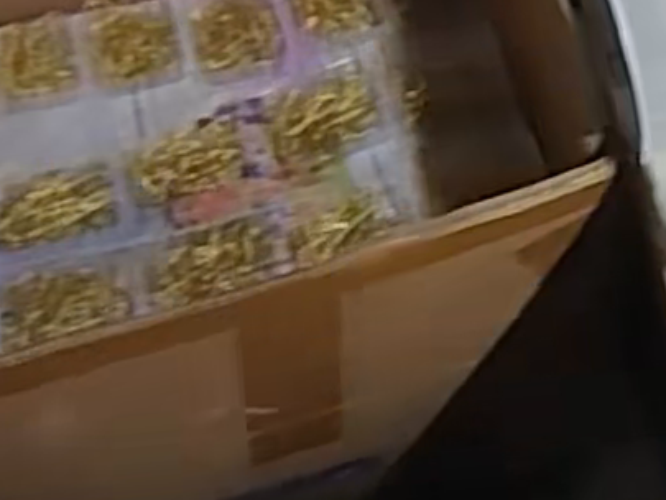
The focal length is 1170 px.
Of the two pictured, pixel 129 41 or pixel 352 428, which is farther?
pixel 129 41

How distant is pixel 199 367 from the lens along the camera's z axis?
20.85 inches

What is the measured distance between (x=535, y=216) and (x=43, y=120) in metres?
0.378

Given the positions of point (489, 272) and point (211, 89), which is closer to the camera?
point (489, 272)

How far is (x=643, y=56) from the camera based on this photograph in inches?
19.68

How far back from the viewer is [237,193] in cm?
72.2

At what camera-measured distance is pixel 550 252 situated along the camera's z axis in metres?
0.540

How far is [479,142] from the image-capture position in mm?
715

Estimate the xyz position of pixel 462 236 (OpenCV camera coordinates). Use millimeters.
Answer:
(56, -6, 499)

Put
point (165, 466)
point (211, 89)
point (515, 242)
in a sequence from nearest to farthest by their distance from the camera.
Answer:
point (515, 242)
point (165, 466)
point (211, 89)

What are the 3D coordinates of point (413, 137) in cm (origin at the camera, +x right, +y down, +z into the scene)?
(5.0, -7.0, 72.5)

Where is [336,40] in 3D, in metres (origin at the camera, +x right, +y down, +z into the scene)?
(0.002, -0.140, 0.774)

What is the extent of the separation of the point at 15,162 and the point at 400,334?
29.7cm

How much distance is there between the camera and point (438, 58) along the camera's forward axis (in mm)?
767

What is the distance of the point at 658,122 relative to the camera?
48.5 centimetres

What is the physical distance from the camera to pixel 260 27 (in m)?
0.770

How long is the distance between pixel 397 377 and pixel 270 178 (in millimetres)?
167

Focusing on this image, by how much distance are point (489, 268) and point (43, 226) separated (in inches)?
12.09

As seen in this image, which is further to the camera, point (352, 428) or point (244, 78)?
point (244, 78)

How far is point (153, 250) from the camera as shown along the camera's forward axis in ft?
2.331

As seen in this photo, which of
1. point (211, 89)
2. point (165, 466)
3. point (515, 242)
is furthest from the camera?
point (211, 89)

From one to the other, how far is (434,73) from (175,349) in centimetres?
32.8

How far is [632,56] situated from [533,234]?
9.0 cm
